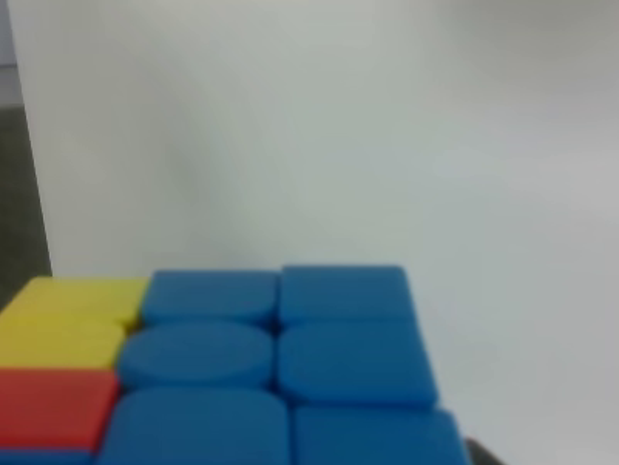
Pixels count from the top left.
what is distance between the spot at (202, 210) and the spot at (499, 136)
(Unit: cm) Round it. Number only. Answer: 25
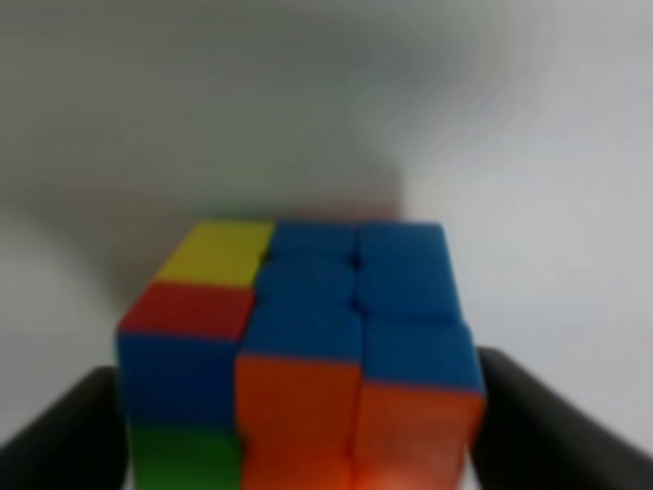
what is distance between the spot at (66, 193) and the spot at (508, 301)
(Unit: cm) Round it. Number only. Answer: 11
